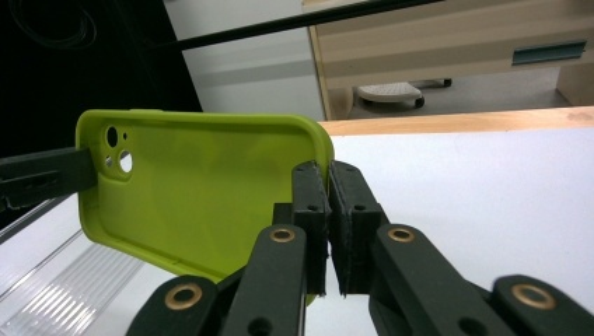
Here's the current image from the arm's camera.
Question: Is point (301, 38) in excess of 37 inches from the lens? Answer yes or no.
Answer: yes

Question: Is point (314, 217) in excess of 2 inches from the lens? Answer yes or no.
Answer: yes

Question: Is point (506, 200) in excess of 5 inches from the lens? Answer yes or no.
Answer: yes

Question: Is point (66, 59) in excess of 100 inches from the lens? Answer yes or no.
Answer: no

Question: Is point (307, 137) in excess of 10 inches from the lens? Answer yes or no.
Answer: no

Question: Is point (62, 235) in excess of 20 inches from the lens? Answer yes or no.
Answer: no

